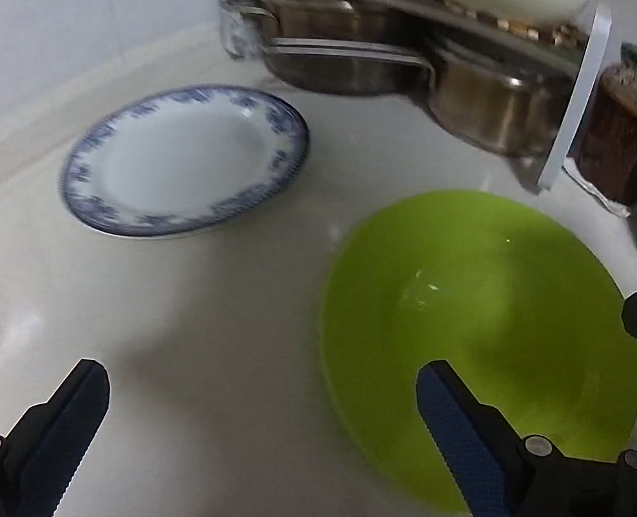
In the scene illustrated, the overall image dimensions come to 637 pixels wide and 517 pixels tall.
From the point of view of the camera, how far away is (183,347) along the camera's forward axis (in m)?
0.203

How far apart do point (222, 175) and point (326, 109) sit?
0.134 meters

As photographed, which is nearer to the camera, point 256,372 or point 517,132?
point 256,372

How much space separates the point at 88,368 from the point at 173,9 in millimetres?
410

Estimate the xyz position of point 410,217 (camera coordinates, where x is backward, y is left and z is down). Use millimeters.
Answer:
(-248, -59, -26)

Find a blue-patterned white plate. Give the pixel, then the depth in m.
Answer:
(184, 160), 0.304 m

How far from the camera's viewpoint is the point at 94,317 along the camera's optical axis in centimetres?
20.9

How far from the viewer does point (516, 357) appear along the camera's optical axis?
0.204 meters

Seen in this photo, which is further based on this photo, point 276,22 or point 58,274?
point 276,22

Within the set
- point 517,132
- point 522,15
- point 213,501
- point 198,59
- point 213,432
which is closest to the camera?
point 213,501

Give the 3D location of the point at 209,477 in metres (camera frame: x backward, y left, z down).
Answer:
(-0.160, 0.048, 0.103)

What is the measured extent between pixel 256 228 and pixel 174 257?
2.26 inches

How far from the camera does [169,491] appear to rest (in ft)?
0.502

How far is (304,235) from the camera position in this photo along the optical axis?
0.258 m

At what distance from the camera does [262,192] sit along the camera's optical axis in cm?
26.6

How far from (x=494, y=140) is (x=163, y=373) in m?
0.319

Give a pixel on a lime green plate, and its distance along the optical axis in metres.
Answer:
[480, 325], 0.217 metres

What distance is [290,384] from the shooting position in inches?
7.64

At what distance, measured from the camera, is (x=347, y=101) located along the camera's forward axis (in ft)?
1.225
